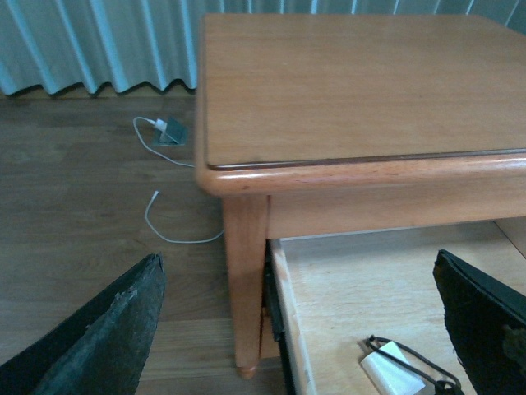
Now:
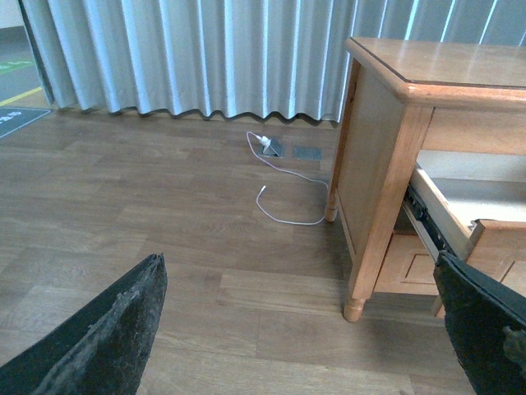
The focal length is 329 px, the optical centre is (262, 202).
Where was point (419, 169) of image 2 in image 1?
[276, 254]
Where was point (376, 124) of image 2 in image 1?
hidden
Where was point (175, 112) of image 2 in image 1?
[50, 90]
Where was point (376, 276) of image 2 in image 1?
[257, 349]
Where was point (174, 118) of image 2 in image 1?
[51, 99]
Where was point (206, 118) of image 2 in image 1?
[92, 96]
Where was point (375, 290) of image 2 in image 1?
[261, 357]
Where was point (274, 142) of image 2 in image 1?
[172, 126]
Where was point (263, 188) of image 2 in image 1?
[155, 194]
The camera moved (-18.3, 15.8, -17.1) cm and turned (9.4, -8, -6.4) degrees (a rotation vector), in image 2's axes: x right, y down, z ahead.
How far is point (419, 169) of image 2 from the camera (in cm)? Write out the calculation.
Same point in image 1: (276, 254)
Lens distortion: small
Without the rotation = (276, 254) rotated by (-9.4, 8, 6.4) degrees = (315, 317)
Disparity in y = 317 - 169 = 148 px
Pixels from centre = 317 - 202 = 115 px
Depth = (focal length * move down - pixels from centre * move ahead) / disparity = (329 * 15.8 - 115 * (-17.1)) / 148 = (5198.2 - (-1966.5)) / 148 = 7164.7 / 148 = 48.4 cm
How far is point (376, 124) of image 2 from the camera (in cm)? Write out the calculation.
Same point in image 1: hidden, so can't triangulate
Depth by eye: about 54.8 cm
